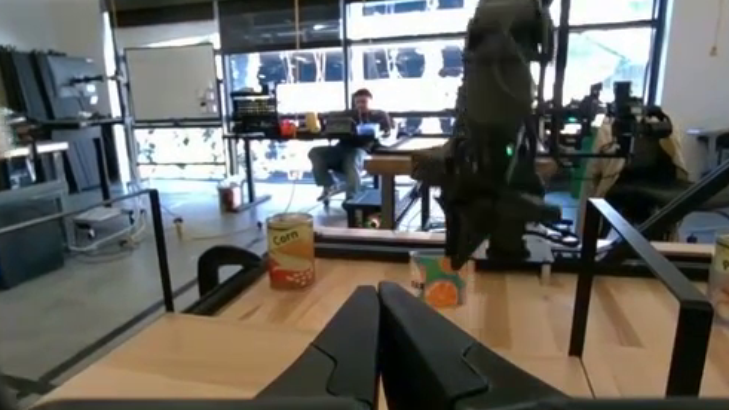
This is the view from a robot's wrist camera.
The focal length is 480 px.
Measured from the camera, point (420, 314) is 8.7 centimeters away.
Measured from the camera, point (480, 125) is 43.2 centimeters away.
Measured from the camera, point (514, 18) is 47.9 centimeters away.
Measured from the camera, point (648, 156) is 198.2 centimeters away.
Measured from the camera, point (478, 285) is 68.6 centimeters away.
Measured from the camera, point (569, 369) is 38.9 centimeters away.
